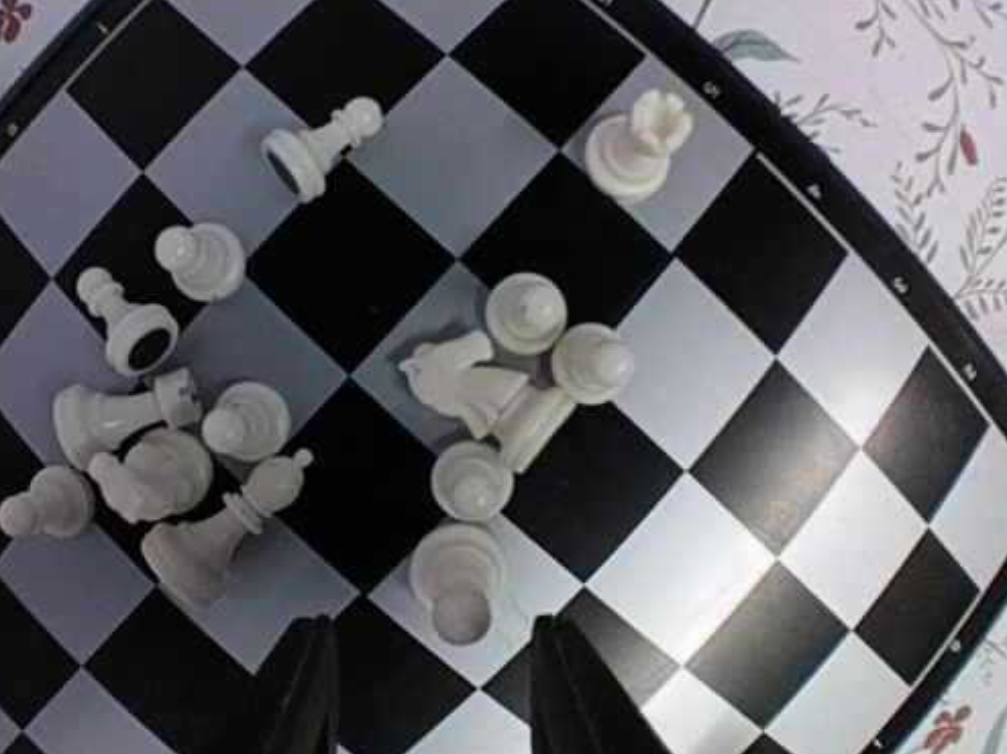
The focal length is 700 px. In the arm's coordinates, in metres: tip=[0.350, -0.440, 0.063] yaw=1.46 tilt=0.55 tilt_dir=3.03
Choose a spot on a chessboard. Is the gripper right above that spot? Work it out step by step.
Chessboard: at (765, 428)
Where the gripper would land: (434, 620)
Gap right in the picture ≈ 0.071 m
Gap up in the picture ≈ 0.027 m
Picture right, in the arm's axes = (cos(yaw), sin(yaw)) = (cos(1.46), sin(1.46)) = (0.111, 0.994)
Picture up, in the arm's axes = (-sin(yaw), cos(yaw)) = (-0.994, 0.111)
Move = gap right · picture right + gap up · picture up = 0.071 · (0.111, 0.994) + 0.027 · (-0.994, 0.111) = (-0.019, 0.074) m
Target = tip + move = (0.350, -0.440) + (-0.019, 0.074) = (0.331, -0.366) m
Distance to move = √((-0.019)² + 0.074²) = 0.076 m
Lined up (within 0.02 m)? 0.076 ≥ 0.02, so no
